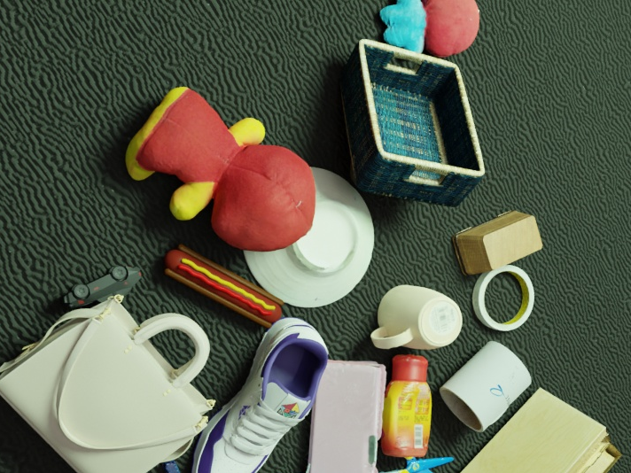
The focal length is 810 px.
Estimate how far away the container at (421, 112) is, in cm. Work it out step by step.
Endpoints: (412, 51), (412, 199)
Physical span ≈ 18.2 cm
Span in the image = 199 - 51 = 148 px
Distance from the camera = focal length · physical span / span in the image = 810 · 18.2 / 148 = 99.6 cm
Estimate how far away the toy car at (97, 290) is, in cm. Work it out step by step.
Endpoints: (61, 297), (142, 276)
Physical span ≈ 9.2 cm
Span in the image = √((142 - 61)² + (297 - 276)²) = 84 px
Distance from the camera = focal length · physical span / span in the image = 810 · 9.2 / 84 = 88.7 cm
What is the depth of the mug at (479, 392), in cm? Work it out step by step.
Endpoints: (455, 416), (517, 356)
Physical span ≈ 12.0 cm
Span in the image = √((517 - 455)² + (416 - 356)²) = 86 px
Distance from the camera = focal length · physical span / span in the image = 810 · 12.0 / 86 = 113.0 cm
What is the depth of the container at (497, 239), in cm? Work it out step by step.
Endpoints: (458, 258), (537, 226)
Physical span ≈ 11.9 cm
Span in the image = √((537 - 458)² + (258 - 226)²) = 85 px
Distance from the camera = focal length · physical span / span in the image = 810 · 11.9 / 85 = 113.4 cm
